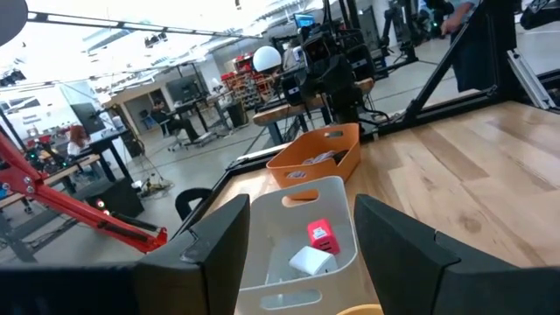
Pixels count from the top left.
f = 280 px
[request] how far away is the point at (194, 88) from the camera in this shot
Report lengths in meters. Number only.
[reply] 4.81
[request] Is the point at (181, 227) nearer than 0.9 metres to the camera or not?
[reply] yes
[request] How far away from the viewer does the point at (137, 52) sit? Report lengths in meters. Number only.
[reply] 4.46
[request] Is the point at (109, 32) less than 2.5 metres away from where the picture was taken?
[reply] no
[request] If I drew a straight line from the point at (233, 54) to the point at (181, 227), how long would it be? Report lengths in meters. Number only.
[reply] 4.59
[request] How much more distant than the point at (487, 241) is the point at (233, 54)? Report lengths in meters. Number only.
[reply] 4.42
